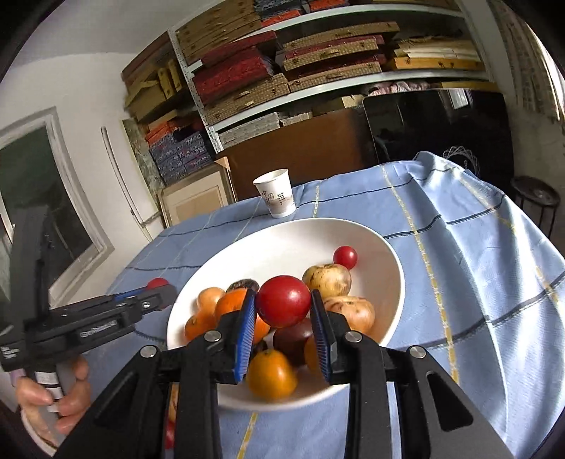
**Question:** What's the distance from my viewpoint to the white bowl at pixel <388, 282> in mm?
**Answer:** 177

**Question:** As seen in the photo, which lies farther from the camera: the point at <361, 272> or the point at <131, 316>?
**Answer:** point at <361, 272>

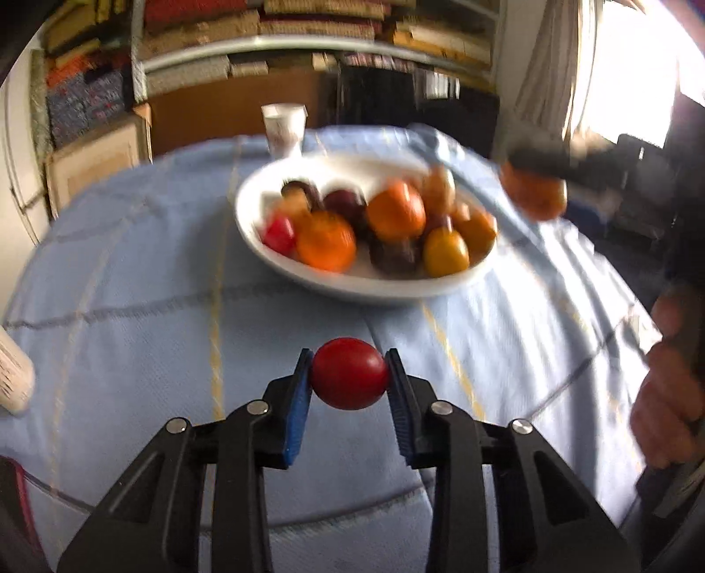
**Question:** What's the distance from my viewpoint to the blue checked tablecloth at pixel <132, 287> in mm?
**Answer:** 189

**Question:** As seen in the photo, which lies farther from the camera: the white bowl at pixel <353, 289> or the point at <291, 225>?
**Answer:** point at <291, 225>

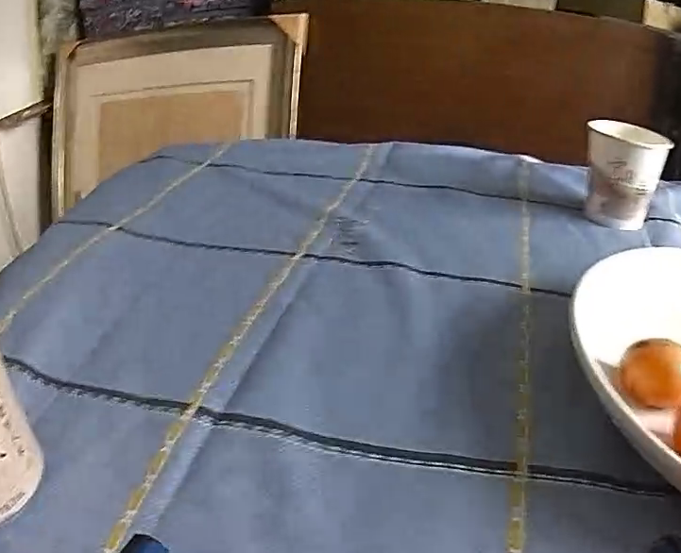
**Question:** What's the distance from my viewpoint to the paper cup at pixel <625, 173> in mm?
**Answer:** 439

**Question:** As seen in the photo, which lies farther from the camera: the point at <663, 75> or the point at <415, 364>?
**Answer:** point at <663, 75>

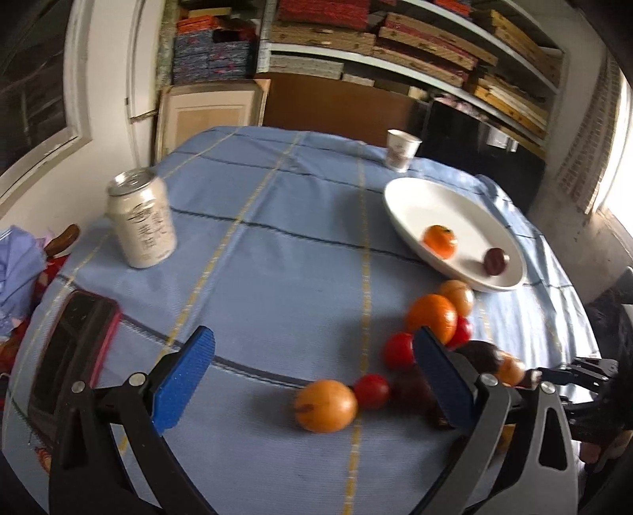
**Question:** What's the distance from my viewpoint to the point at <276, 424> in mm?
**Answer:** 139

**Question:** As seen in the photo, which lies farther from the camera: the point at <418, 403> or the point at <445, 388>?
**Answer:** point at <418, 403>

